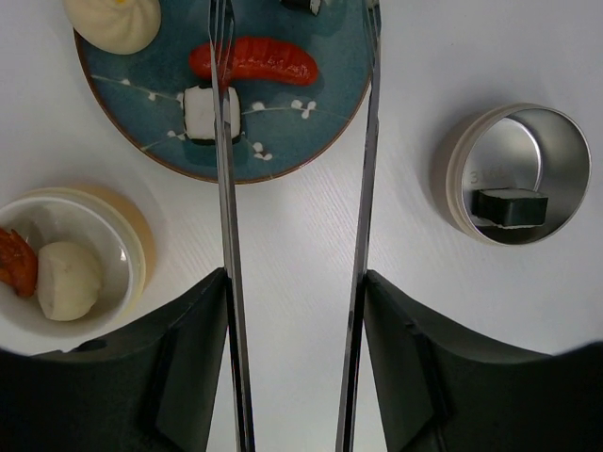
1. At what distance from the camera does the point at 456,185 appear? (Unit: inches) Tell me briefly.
Close to 11.2 inches.
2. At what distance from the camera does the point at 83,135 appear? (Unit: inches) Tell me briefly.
Close to 11.5 inches.
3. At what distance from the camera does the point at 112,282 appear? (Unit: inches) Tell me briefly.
Close to 11.7 inches.
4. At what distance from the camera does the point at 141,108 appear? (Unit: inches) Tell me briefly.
Close to 10.8 inches.
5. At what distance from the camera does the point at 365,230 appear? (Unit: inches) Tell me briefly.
Close to 13.1 inches.
